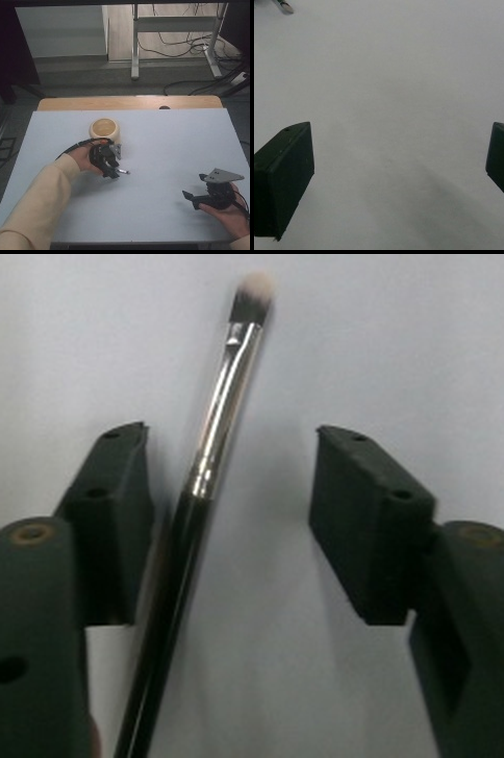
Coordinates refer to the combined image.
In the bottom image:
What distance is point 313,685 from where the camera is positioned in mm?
110

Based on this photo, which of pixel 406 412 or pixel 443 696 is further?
pixel 406 412

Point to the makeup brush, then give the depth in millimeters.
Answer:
[217, 431], 108 millimeters

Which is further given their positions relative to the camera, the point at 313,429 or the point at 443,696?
the point at 313,429

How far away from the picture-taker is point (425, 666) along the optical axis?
72 millimetres

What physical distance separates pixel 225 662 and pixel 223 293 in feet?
0.289

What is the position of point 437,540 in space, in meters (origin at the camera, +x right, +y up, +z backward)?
(0.028, -0.005, -0.074)

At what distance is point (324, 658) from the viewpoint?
11.1 centimetres

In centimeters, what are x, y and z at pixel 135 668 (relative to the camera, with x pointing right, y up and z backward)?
(-2.8, -3.8, -10.5)

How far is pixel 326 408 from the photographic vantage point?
112mm

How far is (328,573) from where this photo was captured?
111 mm

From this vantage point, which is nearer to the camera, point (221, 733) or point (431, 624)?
point (431, 624)

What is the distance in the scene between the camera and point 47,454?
103mm

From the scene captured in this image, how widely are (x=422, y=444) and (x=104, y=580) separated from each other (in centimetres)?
8.3

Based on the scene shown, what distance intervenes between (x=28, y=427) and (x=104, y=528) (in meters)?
0.050

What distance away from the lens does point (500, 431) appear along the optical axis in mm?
118

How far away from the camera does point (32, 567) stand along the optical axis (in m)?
0.059

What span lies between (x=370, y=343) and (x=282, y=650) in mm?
77
